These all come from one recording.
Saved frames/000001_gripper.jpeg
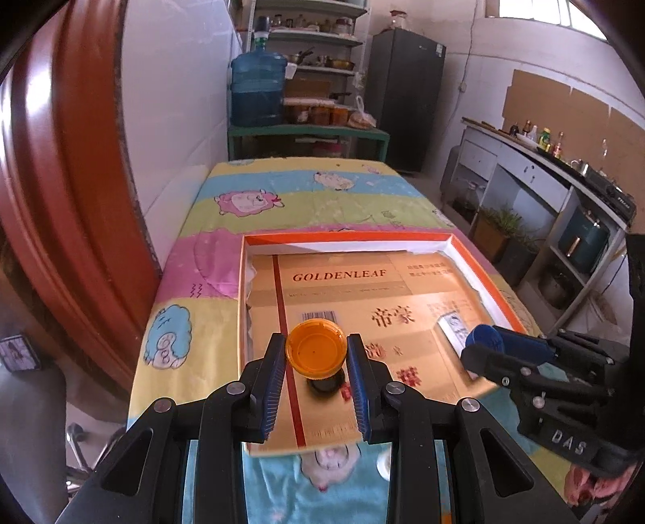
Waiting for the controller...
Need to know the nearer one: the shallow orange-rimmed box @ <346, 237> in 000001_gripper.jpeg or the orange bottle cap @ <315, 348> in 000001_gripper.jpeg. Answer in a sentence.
That would be the orange bottle cap.

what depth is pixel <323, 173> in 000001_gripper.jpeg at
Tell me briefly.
Roughly 55.0 centimeters.

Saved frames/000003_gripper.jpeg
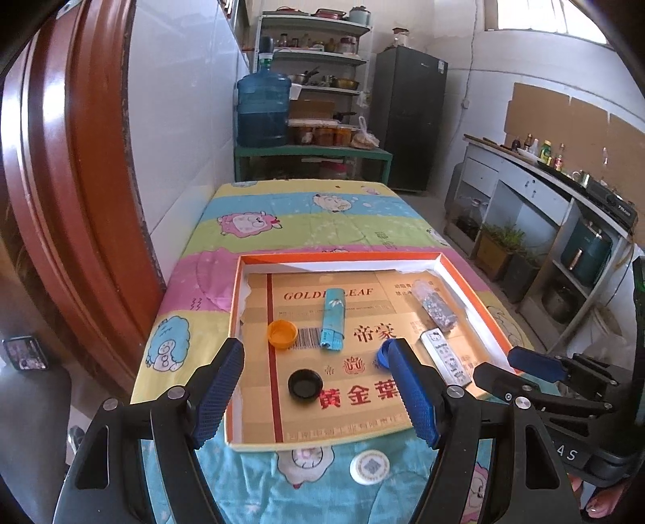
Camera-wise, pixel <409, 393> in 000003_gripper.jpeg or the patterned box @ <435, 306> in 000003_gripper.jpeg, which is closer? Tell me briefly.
Closer: pixel <409, 393> in 000003_gripper.jpeg

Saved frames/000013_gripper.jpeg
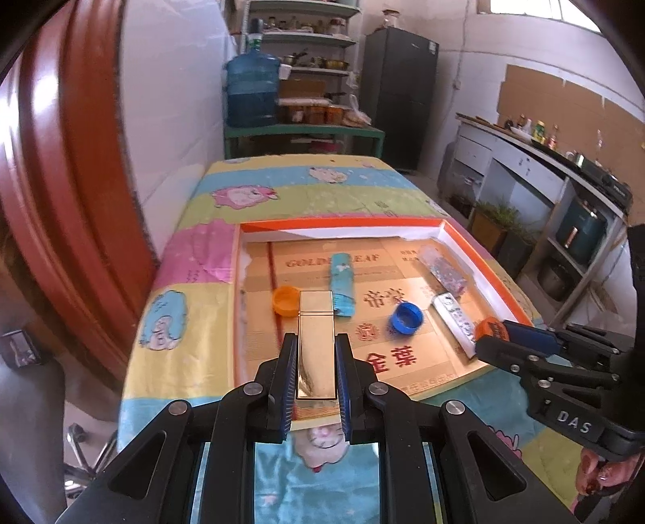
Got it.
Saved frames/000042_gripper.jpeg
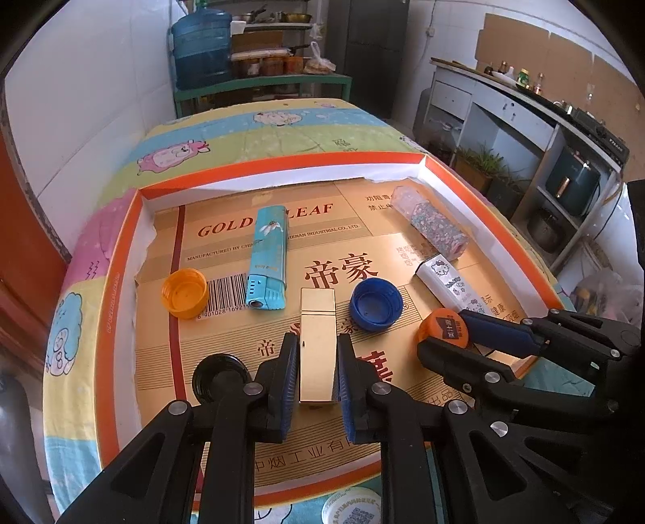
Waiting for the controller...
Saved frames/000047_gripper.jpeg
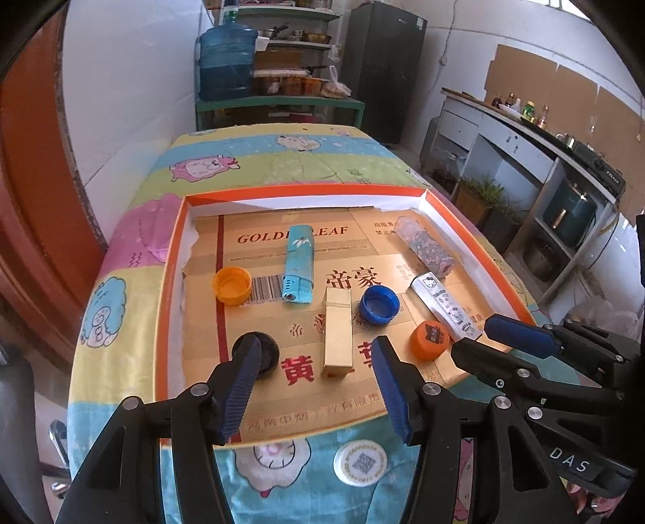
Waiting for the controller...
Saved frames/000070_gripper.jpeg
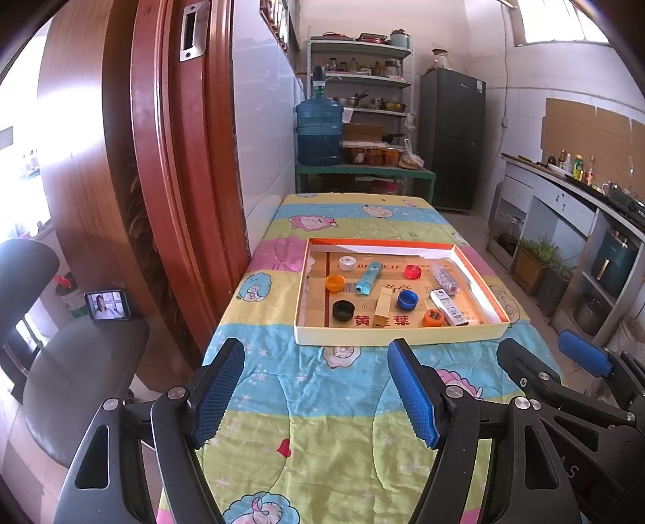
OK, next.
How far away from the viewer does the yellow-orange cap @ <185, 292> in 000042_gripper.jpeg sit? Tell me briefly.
Roughly 13.4 centimeters.

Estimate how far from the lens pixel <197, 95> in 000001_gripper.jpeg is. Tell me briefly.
Roughly 38.9 centimeters from the viewpoint.

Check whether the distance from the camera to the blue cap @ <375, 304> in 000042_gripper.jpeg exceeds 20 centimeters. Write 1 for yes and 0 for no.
0

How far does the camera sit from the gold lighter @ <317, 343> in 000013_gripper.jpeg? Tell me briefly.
About 11.5 centimeters.

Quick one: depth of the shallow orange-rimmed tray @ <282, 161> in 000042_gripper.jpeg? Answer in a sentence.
Its depth is about 20.5 centimeters.

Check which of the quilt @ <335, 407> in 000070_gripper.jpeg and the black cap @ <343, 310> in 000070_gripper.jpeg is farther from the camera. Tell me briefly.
Farther: the black cap

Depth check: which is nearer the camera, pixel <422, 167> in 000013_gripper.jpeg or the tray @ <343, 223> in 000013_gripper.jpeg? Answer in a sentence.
That's the tray @ <343, 223> in 000013_gripper.jpeg.

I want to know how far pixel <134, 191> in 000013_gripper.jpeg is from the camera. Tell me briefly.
About 20.8 centimeters from the camera.

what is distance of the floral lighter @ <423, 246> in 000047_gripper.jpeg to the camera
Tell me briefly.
About 23.4 centimeters.

